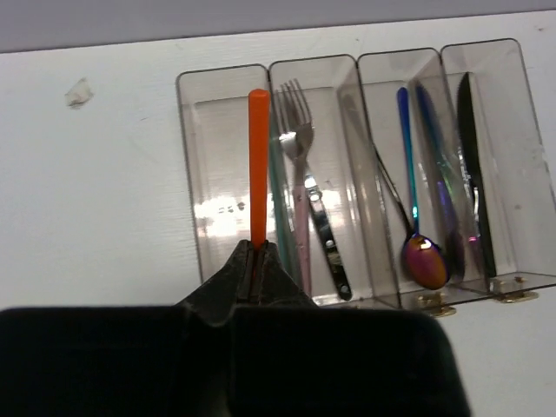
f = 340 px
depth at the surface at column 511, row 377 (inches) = 13.4
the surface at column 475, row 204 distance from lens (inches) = 13.8
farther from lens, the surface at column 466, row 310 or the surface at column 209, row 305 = surface at column 466, row 310
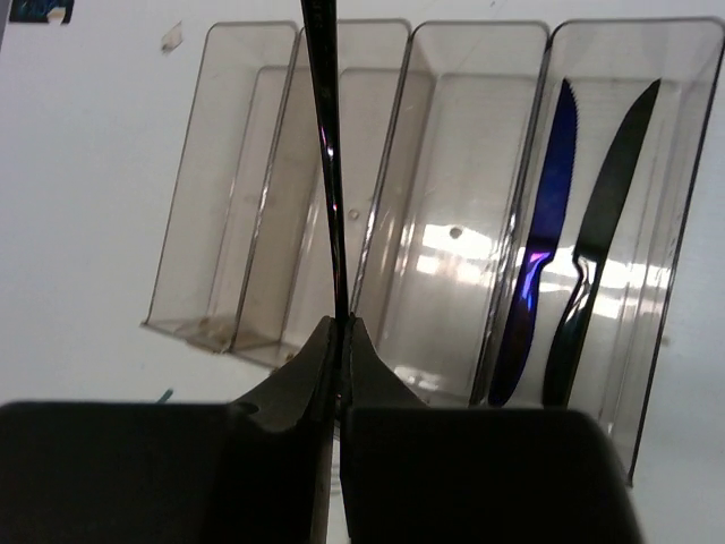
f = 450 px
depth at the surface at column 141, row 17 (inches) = 17.1
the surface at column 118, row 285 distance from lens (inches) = 16.7
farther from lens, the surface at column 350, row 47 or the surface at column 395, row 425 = surface at column 350, row 47
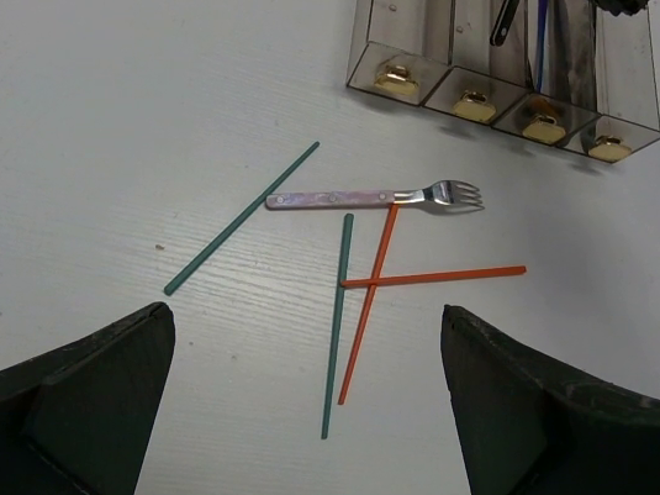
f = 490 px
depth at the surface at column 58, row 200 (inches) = 14.6
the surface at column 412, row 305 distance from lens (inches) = 16.8
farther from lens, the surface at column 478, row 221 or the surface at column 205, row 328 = surface at column 478, row 221
